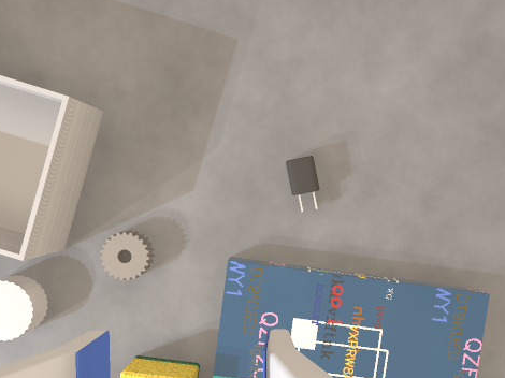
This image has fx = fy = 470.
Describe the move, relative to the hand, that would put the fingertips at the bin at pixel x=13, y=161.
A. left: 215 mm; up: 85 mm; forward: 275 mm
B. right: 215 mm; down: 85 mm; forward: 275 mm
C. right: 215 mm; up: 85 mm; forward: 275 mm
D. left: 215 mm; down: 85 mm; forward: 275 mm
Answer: A. left: 215 mm; up: 85 mm; forward: 275 mm
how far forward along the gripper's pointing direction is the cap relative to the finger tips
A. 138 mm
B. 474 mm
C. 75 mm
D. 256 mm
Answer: D. 256 mm
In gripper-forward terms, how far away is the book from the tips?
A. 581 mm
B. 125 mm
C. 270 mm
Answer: C. 270 mm
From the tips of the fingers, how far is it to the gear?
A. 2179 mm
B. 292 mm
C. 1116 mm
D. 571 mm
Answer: B. 292 mm
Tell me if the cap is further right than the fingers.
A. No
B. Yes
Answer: A. No
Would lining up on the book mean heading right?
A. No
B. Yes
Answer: B. Yes
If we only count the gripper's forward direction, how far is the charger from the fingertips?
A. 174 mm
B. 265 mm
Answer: B. 265 mm
